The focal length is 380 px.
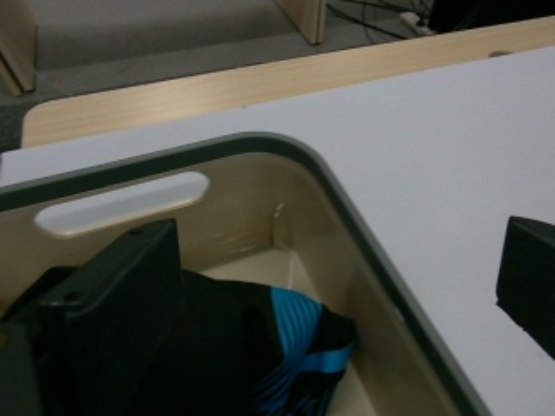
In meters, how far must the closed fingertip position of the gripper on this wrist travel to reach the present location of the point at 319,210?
0.08

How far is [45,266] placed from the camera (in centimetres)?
20.4

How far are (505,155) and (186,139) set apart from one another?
0.28 m

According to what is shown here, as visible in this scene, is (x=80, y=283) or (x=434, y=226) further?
(x=434, y=226)

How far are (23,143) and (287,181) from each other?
0.954 ft

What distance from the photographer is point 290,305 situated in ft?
0.57

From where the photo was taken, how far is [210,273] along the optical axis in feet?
0.83

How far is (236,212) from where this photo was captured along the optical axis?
0.24 metres

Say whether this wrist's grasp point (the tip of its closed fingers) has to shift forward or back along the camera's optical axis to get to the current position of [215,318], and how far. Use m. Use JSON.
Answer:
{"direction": "forward", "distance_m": 0.037}

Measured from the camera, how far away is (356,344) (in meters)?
0.20

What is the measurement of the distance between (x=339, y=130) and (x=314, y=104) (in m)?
0.04

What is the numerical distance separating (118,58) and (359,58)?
1.60m

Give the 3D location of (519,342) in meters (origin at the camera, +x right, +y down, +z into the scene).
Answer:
(0.148, 0.082, 0.216)

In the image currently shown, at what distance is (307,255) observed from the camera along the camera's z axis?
0.23 m

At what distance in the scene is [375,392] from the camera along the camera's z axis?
0.624ft

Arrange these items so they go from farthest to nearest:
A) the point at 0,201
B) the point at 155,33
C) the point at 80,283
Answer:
the point at 155,33, the point at 0,201, the point at 80,283

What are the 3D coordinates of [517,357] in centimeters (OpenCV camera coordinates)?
(14.3, 8.9, 21.0)

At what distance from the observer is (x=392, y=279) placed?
5.74 inches

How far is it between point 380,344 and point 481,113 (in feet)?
0.96

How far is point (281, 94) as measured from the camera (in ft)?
1.36

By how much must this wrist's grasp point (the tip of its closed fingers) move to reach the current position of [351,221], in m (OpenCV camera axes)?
(0.014, -0.002, 0.056)

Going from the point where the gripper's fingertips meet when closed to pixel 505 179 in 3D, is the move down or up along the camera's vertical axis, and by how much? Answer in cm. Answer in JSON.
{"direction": "up", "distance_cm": 3.2}

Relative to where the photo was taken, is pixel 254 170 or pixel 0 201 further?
pixel 254 170

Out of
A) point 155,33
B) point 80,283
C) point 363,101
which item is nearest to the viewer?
point 80,283

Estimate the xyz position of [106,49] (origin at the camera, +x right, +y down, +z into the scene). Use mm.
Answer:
(-780, -731, 1798)

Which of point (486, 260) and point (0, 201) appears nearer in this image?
point (0, 201)

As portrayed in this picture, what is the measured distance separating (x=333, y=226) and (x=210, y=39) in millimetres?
1906
